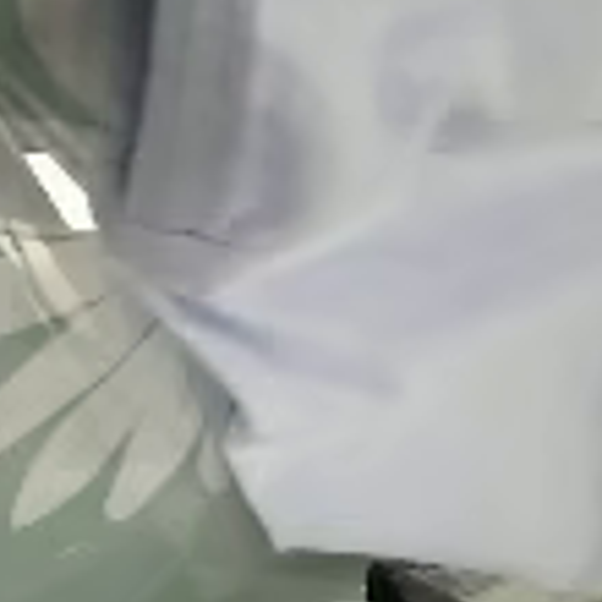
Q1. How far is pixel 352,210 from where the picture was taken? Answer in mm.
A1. Depth: 192 millimetres.

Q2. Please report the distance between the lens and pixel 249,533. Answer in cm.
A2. Its depth is about 24.1 centimetres.

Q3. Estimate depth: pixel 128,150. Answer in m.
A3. Estimated at 0.159 metres.

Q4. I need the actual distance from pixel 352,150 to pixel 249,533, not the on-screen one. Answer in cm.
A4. ~8.7 centimetres

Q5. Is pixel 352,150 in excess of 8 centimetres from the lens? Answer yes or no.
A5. Yes

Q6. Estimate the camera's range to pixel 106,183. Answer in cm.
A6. About 16.0 centimetres.

